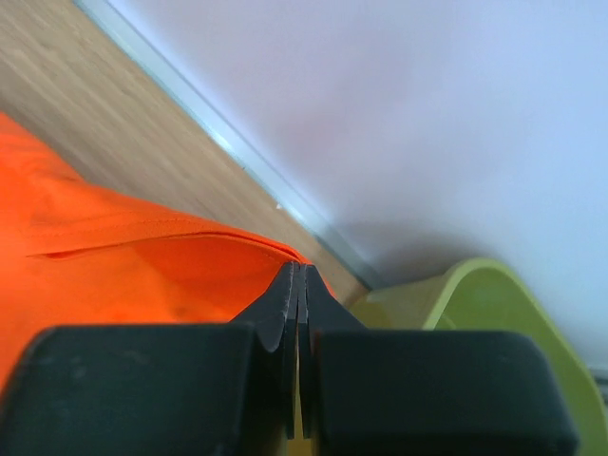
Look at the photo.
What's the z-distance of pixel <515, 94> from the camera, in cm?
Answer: Somewhere near 24.7 centimeters.
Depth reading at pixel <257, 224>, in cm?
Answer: Its depth is about 40.7 centimeters.
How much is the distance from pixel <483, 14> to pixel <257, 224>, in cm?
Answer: Somewhere around 27.4 centimeters.
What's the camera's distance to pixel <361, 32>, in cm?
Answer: Roughly 27.0 centimeters.
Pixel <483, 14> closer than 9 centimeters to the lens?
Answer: no
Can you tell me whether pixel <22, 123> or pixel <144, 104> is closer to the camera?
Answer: Pixel <22, 123>, it seems.
